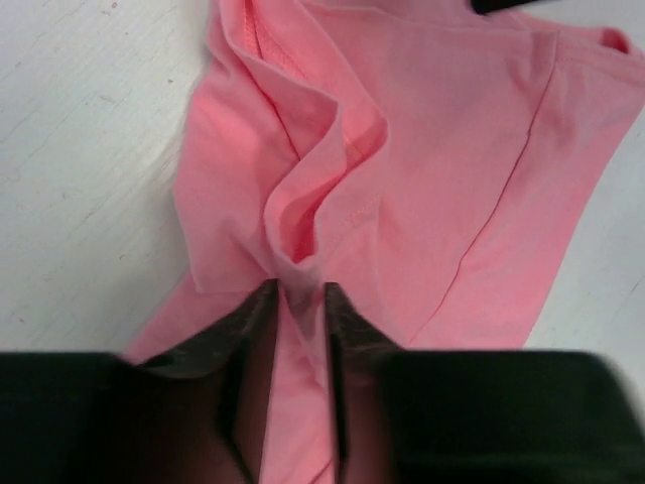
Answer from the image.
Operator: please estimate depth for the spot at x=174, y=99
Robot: 0.169 metres from the camera.
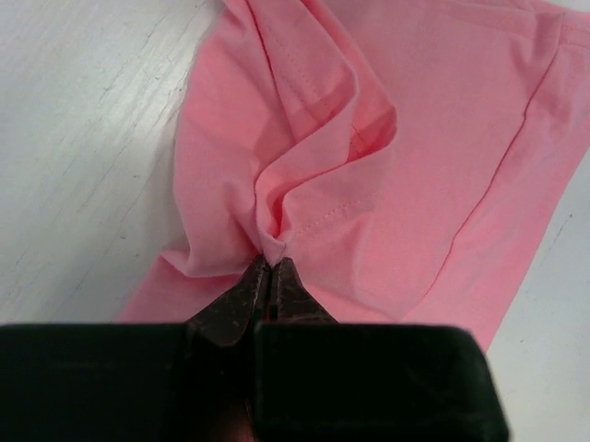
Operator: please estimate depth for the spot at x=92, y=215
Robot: 0.140 metres from the camera.
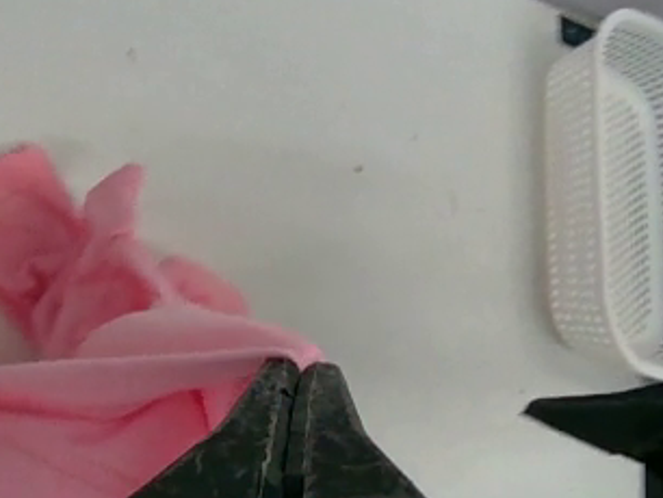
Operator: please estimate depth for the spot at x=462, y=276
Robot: 0.762 metres from the camera.
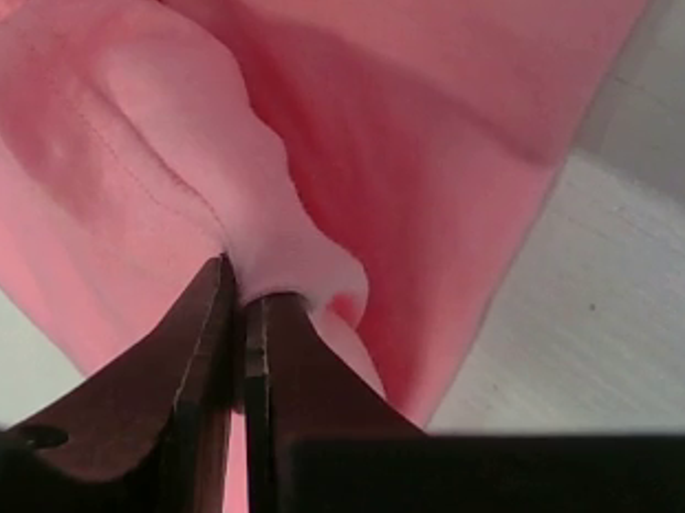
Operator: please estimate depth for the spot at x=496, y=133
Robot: 0.172 metres from the camera.
